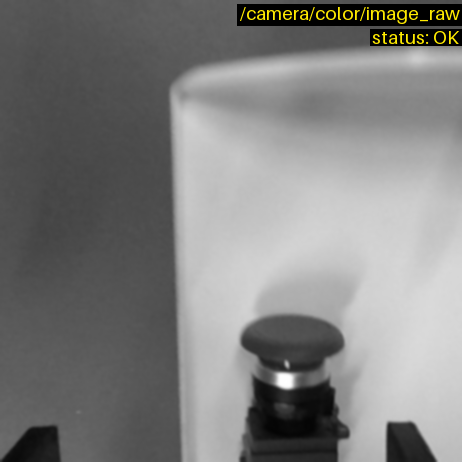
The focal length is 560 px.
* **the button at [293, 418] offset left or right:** 0.025 m right
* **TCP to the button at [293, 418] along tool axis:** 0.059 m
